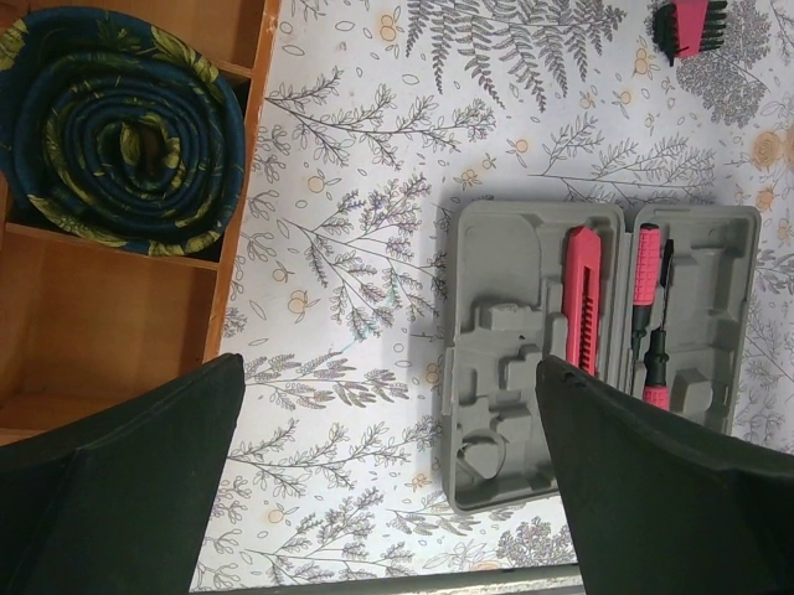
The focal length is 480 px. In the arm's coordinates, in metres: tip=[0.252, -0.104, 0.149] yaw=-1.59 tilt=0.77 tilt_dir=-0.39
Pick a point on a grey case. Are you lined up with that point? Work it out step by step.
Grey case: at (520, 358)
Spot straight below the gripper: (310, 297)
Error right in the image ≈ 0.135 m
Error up in the image ≈ -0.044 m
Image right, in the arm's axes = (cos(yaw), sin(yaw)) = (cos(-1.59), sin(-1.59)) = (-0.019, -1.000)
Image up, in the arm's axes = (-sin(yaw), cos(yaw)) = (1.000, -0.019)
Move = error right × image right + error up × image up = 0.135 × (-0.019, -1.000) + (-0.044) × (1.000, -0.019) = (-0.047, -0.134) m
Target = tip + move = (0.252, -0.104) + (-0.047, -0.134) = (0.205, -0.238) m
Length of the move = √((-0.047)² + (-0.134)²) = 0.142 m
Lined up (within 0.02 m)? 0.142 ≥ 0.02, so no
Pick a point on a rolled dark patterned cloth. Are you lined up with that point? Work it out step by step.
Rolled dark patterned cloth: at (118, 130)
Spot straight below the gripper: (310, 297)
Error right in the image ≈ -0.087 m
Error up in the image ≈ 0.081 m
Image right, in the arm's axes = (cos(yaw), sin(yaw)) = (cos(-1.59), sin(-1.59)) = (-0.019, -1.000)
Image up, in the arm's axes = (-sin(yaw), cos(yaw)) = (1.000, -0.019)
Move = error right × image right + error up × image up = -0.087 × (-0.019, -1.000) + 0.081 × (1.000, -0.019) = (0.083, 0.085) m
Target = tip + move = (0.252, -0.104) + (0.083, 0.085) = (0.335, -0.019) m
Length of the move = √(0.083² + 0.085²) = 0.119 m
Lined up (within 0.02 m)? 0.119 ≥ 0.02, so no
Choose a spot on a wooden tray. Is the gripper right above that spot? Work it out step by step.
Wooden tray: at (75, 321)
Spot straight below the gripper: (310, 297)
Error right in the image ≈ -0.119 m
Error up in the image ≈ -0.006 m
Image right, in the arm's axes = (cos(yaw), sin(yaw)) = (cos(-1.59), sin(-1.59)) = (-0.019, -1.000)
Image up, in the arm's axes = (-sin(yaw), cos(yaw)) = (1.000, -0.019)
Move = error right × image right + error up × image up = -0.119 × (-0.019, -1.000) + (-0.006) × (1.000, -0.019) = (-0.004, 0.119) m
Target = tip + move = (0.252, -0.104) + (-0.004, 0.119) = (0.248, 0.015) m
Length of the move = √((-0.004)² + 0.119²) = 0.119 m
Lined up (within 0.02 m)? 0.119 ≥ 0.02, so no
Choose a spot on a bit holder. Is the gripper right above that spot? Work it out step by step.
Bit holder: at (685, 25)
Spot straight below the gripper: (310, 297)
Error right in the image ≈ 0.255 m
Error up in the image ≈ 0.178 m
Image right, in the arm's axes = (cos(yaw), sin(yaw)) = (cos(-1.59), sin(-1.59)) = (-0.019, -1.000)
Image up, in the arm's axes = (-sin(yaw), cos(yaw)) = (1.000, -0.019)
Move = error right × image right + error up × image up = 0.255 × (-0.019, -1.000) + 0.178 × (1.000, -0.019) = (0.173, -0.258) m
Target = tip + move = (0.252, -0.104) + (0.173, -0.258) = (0.425, -0.362) m
Length of the move = √(0.173² + (-0.258)²) = 0.311 m
Lined up (within 0.02 m)? 0.311 ≥ 0.02, so no
